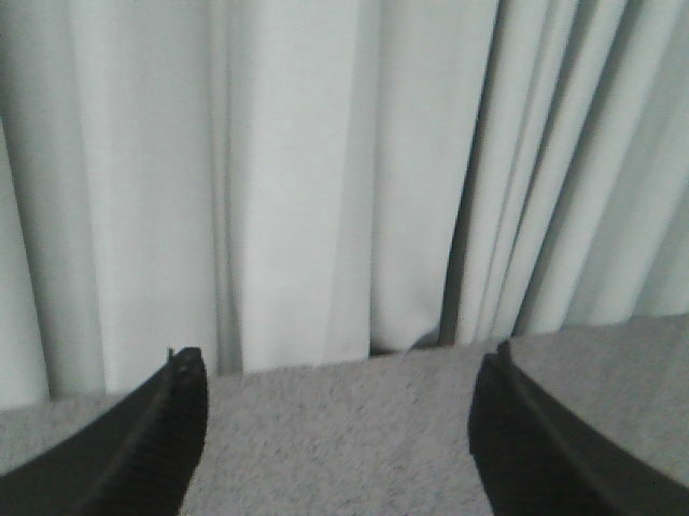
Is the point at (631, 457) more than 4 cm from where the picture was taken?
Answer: Yes
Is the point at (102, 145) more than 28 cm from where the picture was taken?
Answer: Yes
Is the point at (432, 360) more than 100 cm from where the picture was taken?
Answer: No
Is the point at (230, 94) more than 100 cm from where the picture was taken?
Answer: No
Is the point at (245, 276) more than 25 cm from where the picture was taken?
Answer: Yes
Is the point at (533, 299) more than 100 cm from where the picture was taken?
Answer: No
